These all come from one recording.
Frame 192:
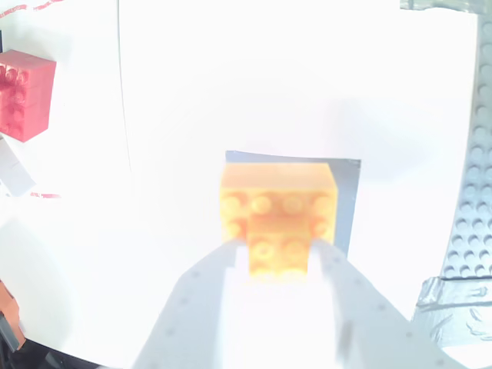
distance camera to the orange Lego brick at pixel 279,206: 0.12 metres
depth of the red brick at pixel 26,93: 0.14 metres
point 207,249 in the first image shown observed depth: 0.18 metres
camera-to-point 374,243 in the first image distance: 0.17 metres
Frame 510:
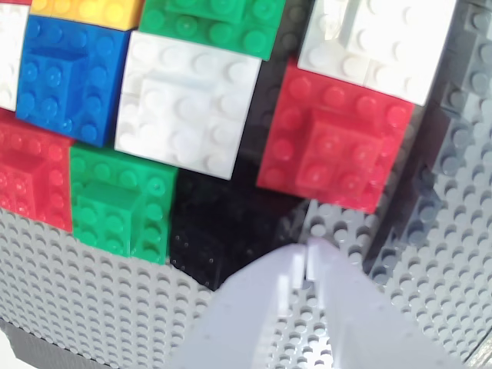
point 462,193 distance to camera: 0.13 metres
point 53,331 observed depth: 0.18 metres
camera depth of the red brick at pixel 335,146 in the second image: 0.09 metres
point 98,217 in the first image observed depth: 0.18 metres
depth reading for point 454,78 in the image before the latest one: 0.14 metres
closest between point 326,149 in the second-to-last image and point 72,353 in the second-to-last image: point 326,149 in the second-to-last image
